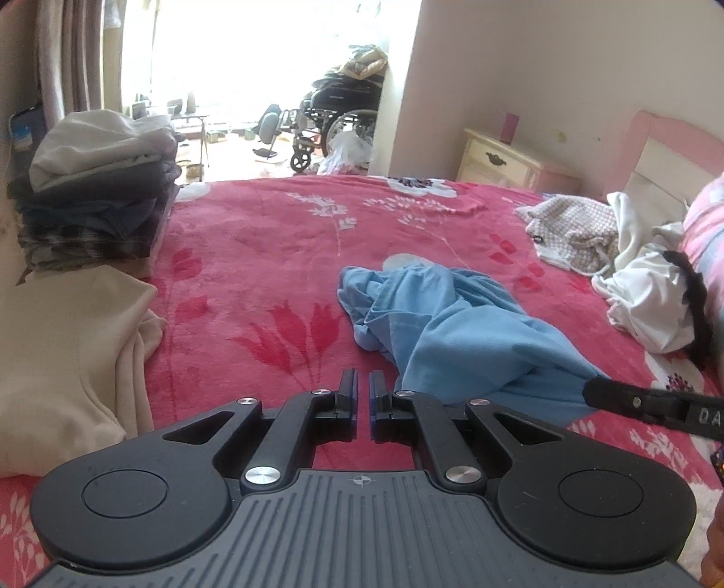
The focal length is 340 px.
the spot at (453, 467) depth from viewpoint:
63 mm
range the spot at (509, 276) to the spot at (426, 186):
378 mm
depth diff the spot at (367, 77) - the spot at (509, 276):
1142 mm
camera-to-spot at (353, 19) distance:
2235 mm
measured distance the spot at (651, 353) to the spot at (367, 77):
1952 mm
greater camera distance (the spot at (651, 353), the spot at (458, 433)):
the spot at (651, 353)
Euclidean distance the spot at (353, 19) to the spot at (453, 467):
3307 mm
